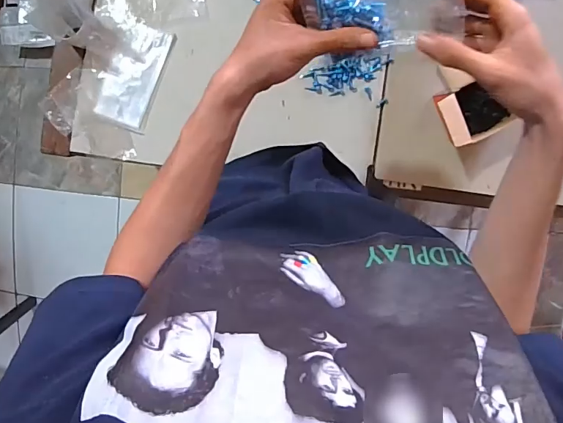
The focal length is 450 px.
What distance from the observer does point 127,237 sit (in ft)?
1.23

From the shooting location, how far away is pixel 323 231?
36.4 centimetres

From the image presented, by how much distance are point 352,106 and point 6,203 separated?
51.54 inches

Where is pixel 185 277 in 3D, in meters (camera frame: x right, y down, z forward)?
(-0.066, 0.046, 0.305)

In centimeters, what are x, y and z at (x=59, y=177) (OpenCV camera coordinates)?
(-74.0, -10.2, 136.7)

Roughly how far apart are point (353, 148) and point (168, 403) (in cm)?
54.2

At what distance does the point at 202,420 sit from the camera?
0.19 metres

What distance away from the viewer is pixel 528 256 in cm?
33.7

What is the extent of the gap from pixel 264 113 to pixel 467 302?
456mm

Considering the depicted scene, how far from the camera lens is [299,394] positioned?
212 millimetres

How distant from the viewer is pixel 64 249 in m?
1.42

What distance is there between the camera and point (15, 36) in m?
1.20

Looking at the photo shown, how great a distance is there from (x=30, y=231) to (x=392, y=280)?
1.46 m

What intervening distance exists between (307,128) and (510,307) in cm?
41.7

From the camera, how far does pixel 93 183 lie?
1361mm

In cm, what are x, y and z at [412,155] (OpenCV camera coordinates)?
(20.8, -8.7, 69.3)

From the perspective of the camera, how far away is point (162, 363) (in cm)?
22.3
